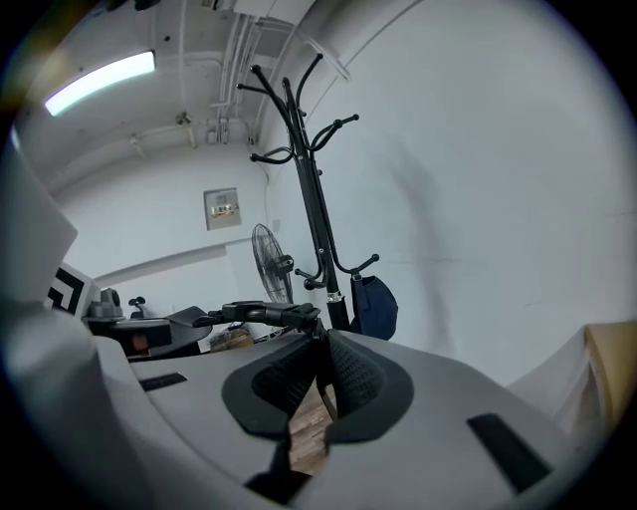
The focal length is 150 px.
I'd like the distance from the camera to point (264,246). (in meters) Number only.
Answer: 1.365
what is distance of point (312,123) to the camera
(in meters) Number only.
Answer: 1.000
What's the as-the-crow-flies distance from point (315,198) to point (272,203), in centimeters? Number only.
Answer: 215.0
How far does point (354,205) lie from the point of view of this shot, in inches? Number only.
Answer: 32.5
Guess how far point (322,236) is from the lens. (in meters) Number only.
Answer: 0.374
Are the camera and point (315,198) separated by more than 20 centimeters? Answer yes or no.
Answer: yes
